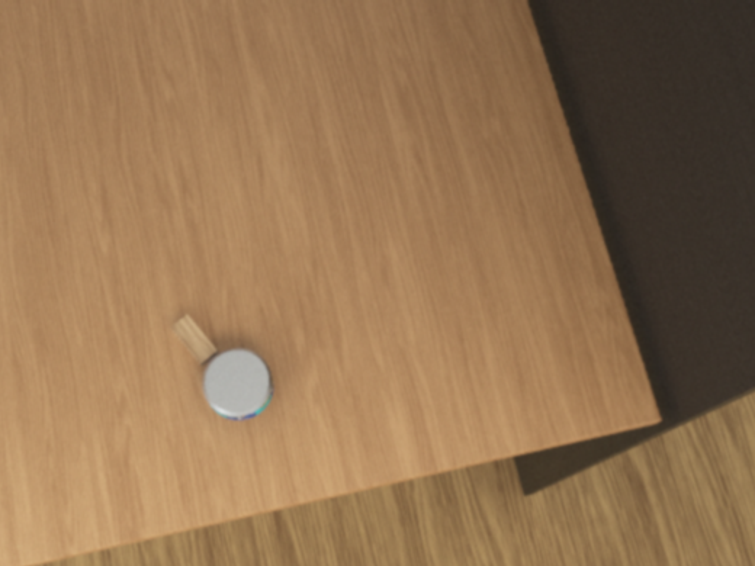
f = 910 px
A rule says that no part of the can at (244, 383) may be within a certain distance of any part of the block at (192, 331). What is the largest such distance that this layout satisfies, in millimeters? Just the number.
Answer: 8
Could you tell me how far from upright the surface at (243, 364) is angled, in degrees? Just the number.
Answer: 90
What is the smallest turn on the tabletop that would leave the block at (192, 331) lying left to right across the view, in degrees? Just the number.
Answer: 49
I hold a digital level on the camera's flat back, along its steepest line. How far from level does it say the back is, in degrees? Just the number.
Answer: 19
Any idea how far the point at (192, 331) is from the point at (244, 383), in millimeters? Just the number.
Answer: 101
